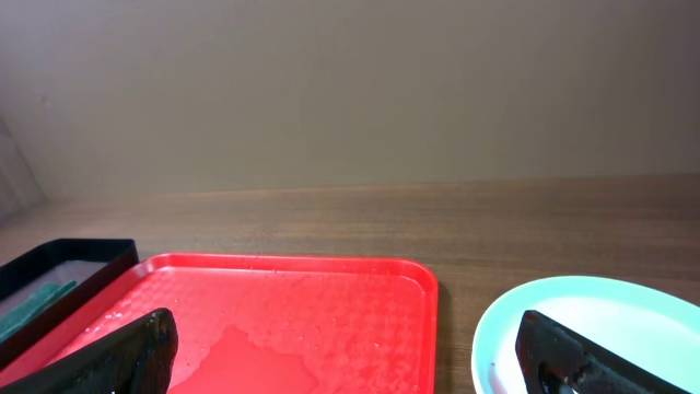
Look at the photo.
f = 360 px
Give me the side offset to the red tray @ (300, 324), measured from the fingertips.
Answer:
4.8 centimeters to the left
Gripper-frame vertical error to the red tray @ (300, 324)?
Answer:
19.4 centimeters down
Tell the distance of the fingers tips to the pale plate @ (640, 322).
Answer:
About 31.0 centimeters
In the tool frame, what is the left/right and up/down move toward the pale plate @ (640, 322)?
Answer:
23.6 centimeters to the right, 13.9 centimeters down
